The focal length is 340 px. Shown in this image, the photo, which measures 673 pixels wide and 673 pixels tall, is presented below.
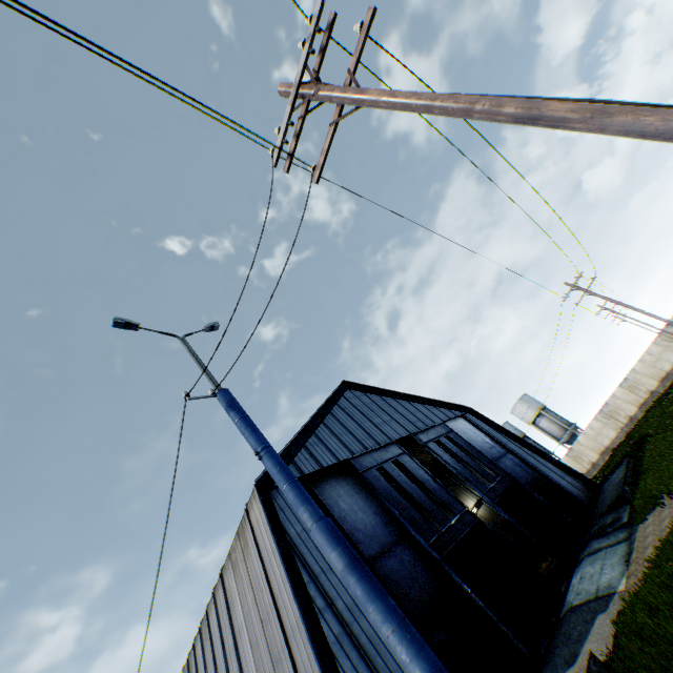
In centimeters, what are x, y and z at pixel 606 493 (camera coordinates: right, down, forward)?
(1846, 1076, 2303)

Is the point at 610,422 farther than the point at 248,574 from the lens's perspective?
Yes

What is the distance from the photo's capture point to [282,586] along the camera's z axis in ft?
38.2

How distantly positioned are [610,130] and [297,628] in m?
13.9

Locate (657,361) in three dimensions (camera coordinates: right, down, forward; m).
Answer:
(36.73, 2.83, 38.47)

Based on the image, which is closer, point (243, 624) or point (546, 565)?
point (243, 624)

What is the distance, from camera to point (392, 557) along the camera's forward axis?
47.8 ft

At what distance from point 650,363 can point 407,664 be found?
50.5 metres

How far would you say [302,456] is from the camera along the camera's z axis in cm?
1738

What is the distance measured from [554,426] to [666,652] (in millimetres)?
50930

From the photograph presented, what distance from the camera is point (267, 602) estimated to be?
12.3 meters

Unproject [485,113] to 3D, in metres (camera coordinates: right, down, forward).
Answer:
(1.50, -2.25, 3.39)

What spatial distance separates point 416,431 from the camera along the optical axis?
23.7 meters

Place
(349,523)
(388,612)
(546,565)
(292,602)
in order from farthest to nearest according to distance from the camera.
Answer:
(546,565) → (349,523) → (292,602) → (388,612)

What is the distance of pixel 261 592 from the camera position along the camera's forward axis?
1279 cm

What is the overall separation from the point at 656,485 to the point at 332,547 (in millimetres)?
19418

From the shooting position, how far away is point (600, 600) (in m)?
12.7

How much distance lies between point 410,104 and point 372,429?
66.8 feet

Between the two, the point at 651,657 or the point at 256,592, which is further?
the point at 256,592

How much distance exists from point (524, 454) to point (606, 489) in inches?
212

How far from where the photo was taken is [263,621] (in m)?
12.4

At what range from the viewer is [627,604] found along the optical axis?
10.8 m

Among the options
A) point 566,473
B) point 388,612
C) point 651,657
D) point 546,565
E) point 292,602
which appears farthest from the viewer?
point 566,473
